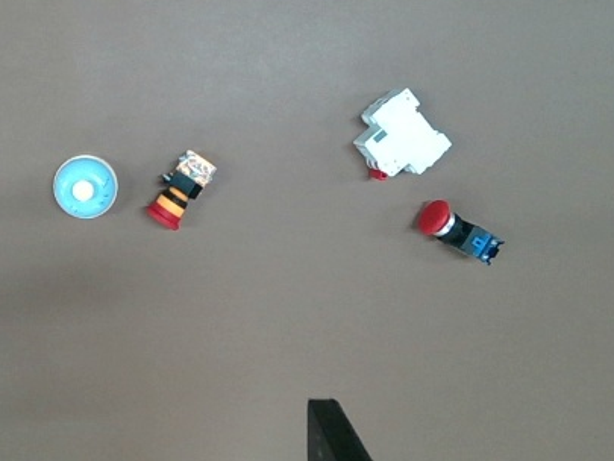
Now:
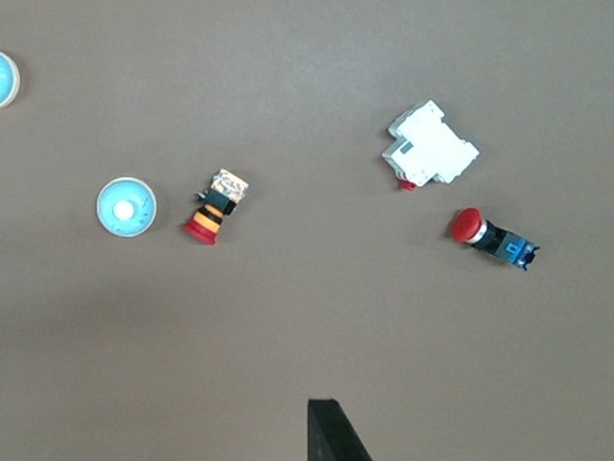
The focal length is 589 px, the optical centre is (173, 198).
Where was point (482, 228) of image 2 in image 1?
[450, 221]
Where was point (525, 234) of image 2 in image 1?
[491, 228]
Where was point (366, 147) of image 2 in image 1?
[337, 134]
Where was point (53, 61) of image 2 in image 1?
[10, 25]
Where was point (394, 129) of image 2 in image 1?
[368, 116]
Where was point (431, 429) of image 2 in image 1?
[388, 421]
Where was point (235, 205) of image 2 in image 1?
[201, 189]
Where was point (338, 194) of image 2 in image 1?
[308, 181]
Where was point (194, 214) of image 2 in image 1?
[158, 197]
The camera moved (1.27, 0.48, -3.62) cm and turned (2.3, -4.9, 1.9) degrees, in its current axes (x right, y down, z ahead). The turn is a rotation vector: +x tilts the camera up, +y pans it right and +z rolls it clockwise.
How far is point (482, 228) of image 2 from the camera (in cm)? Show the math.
Match in image 1: (450, 221)
Lens distortion: small
Without the rotation = (450, 221) rotated by (-2.3, 4.9, -1.9) degrees = (516, 236)
Shift in x = 516 - 482 = 34 px
Pixels from centre = 516 - 173 = 343 px
Depth = (focal length × move right - pixels from centre × move ahead) / shift = (589 × 1.27 - 343 × (-3.62)) / 34 = (748.03 - (-1241.66)) / 34 = 1989.69 / 34 = 58.5 cm
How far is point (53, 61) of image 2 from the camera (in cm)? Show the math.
Match in image 1: (10, 25)
Lens distortion: small
Without the rotation = (10, 25) rotated by (-2.3, 4.9, -1.9) degrees = (59, 58)
Shift in x = 59 - 53 = 6 px, too small to triangulate
Estimated depth ≈ 63.1 cm
